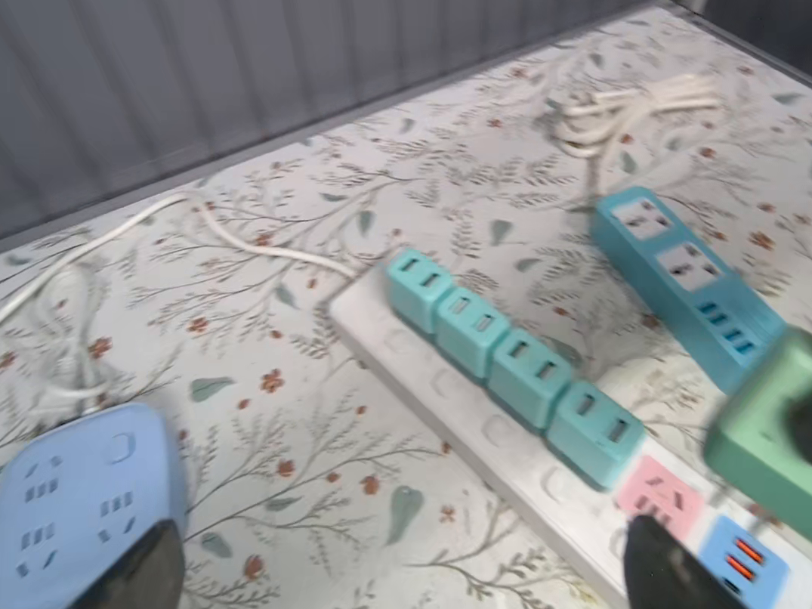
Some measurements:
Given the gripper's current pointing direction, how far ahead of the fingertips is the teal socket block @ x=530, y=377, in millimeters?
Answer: The teal socket block @ x=530, y=377: 153 mm.
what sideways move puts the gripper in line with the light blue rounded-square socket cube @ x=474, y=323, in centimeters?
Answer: Estimate: 4.4 cm to the right.
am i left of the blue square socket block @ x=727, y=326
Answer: Yes
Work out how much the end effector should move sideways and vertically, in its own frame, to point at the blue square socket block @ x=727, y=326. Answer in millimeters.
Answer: Go 216 mm to the right and 101 mm down.
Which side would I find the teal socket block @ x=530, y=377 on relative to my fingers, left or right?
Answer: Going by the photo, right.
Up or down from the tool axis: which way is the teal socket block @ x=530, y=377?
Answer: To aim directly at the teal socket block @ x=530, y=377, the end effector must shift, in its own frame, down.
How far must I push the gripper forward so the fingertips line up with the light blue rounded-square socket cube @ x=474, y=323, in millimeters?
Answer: It's 184 mm.
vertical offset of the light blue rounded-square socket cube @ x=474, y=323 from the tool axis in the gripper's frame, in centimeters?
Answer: Go 7.7 cm down.
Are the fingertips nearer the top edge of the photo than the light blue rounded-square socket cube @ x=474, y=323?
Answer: No.
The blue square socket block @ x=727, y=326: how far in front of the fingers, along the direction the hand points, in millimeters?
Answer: 215 mm forward.
